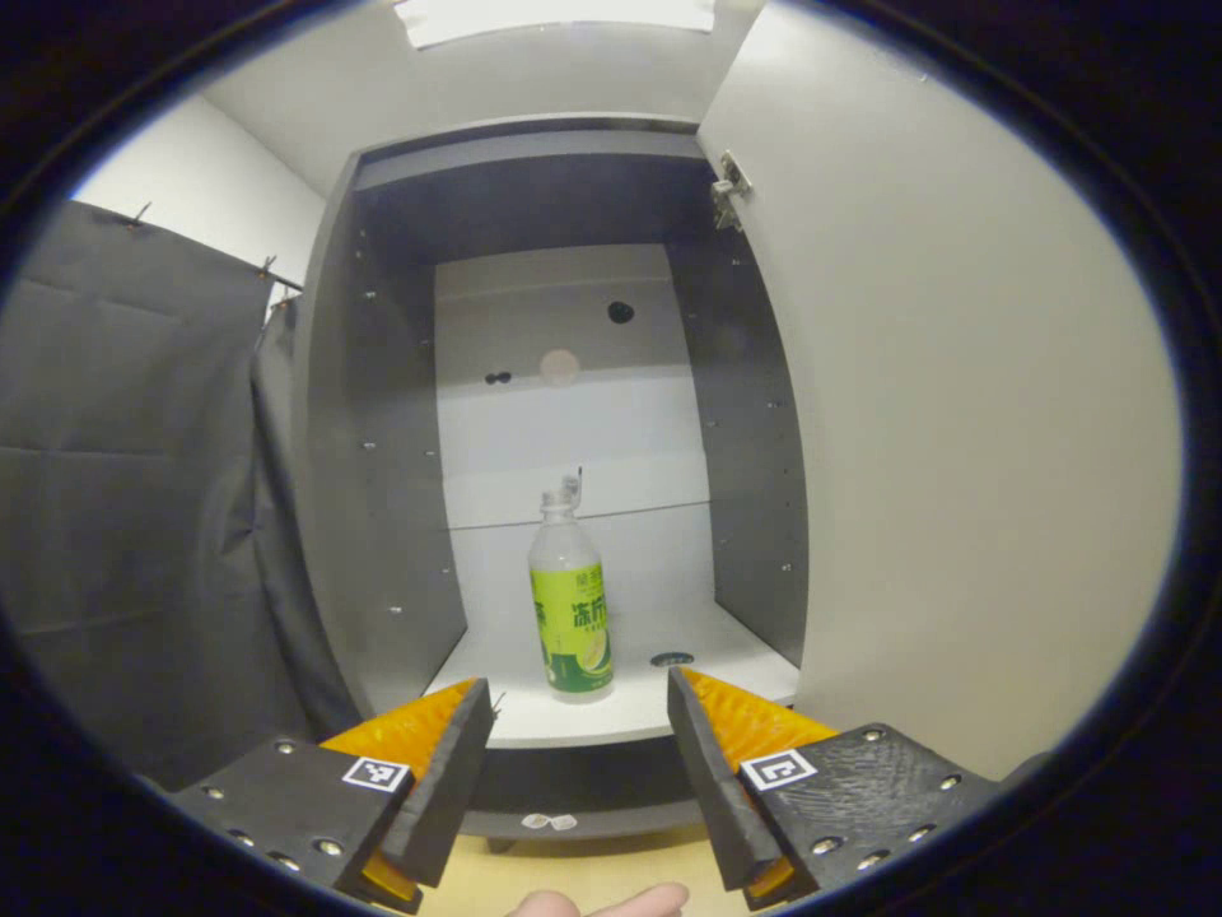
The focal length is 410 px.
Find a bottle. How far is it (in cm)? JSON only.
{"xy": [567, 571], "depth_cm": 32.7}
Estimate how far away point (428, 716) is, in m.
0.106
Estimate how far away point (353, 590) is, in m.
0.284
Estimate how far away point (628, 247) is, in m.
0.565
